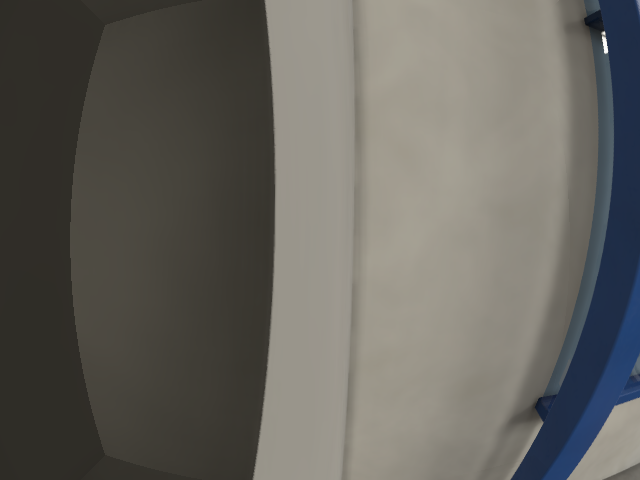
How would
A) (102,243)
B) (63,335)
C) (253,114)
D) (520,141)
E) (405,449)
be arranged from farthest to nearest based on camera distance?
(405,449) > (520,141) > (253,114) > (102,243) > (63,335)

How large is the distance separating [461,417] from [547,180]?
0.916 m

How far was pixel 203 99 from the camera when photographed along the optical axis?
23.5 centimetres

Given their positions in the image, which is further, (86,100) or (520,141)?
(520,141)

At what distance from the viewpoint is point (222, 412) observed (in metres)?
0.279

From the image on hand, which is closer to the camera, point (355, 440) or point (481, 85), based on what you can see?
point (481, 85)

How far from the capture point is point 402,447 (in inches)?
42.91

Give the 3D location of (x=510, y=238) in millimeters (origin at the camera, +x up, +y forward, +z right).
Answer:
(5, 841, 574)

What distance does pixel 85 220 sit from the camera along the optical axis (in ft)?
0.403

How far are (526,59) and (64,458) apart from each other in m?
1.148

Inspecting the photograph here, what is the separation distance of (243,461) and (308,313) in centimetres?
40.7

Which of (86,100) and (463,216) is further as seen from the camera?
(463,216)

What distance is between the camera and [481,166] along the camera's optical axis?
2.632ft

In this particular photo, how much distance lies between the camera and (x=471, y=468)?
1.101 metres

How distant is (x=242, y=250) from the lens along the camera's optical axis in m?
0.350

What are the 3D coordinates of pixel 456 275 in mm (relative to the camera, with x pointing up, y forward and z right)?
(-106, 889, 409)

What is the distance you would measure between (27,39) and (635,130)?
1000 millimetres

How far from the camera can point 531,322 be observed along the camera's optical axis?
2.942 ft

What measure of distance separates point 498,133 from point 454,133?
0.454ft

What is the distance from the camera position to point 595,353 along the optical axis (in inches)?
24.45

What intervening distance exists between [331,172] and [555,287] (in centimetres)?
113.3

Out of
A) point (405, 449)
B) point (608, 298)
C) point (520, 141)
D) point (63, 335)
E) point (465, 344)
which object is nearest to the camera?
point (63, 335)

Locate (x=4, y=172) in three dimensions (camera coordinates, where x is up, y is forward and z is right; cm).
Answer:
(2.5, 7.4, -11.7)
